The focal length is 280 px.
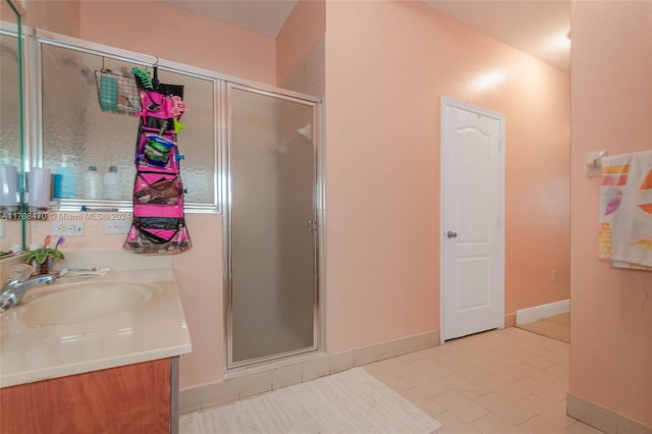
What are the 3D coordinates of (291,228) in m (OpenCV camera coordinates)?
(-0.25, 0.09, 2.11)

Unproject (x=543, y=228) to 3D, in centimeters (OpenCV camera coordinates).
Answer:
(250, 13, 327)

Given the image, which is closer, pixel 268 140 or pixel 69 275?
pixel 69 275

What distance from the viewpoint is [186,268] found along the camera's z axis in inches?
66.6

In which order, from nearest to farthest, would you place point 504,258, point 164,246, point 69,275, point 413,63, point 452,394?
point 69,275 → point 164,246 → point 452,394 → point 413,63 → point 504,258

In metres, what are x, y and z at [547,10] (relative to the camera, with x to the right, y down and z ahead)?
(2.01, -1.87, 2.57)

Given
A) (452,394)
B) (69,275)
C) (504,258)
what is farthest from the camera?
(504,258)

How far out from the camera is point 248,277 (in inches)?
76.9

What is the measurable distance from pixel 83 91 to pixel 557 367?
3.63 m

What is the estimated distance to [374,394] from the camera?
1.82 metres

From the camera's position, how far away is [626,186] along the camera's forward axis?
137 cm

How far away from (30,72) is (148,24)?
1521 mm

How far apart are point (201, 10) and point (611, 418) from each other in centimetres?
414

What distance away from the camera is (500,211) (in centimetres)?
293

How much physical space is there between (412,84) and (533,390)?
8.04 feet

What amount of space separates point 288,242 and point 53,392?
156cm

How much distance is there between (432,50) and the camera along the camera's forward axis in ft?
8.41

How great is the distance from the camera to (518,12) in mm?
2592

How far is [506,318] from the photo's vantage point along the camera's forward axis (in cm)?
296

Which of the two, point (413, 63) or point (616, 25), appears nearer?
point (616, 25)

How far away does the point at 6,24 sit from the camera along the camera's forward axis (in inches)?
47.9

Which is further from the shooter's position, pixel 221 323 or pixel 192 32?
pixel 192 32

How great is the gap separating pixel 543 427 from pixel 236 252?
79.8 inches
